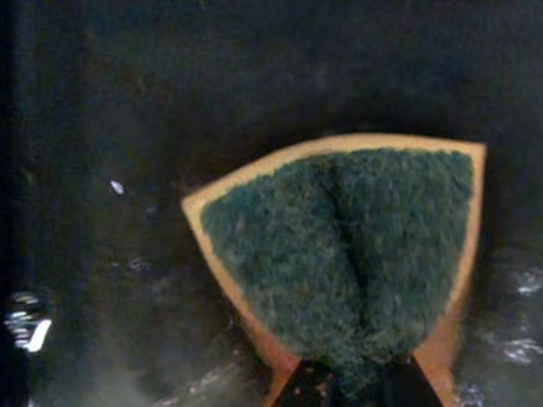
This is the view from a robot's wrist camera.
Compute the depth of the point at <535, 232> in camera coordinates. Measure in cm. 10.3 centimeters
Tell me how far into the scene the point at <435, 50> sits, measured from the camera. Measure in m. 0.103 meters
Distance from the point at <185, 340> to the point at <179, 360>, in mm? 5 millimeters
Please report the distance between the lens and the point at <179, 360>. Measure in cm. 11.5 centimeters
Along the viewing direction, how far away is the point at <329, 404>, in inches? 2.9 inches
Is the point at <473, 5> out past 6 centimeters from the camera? Yes
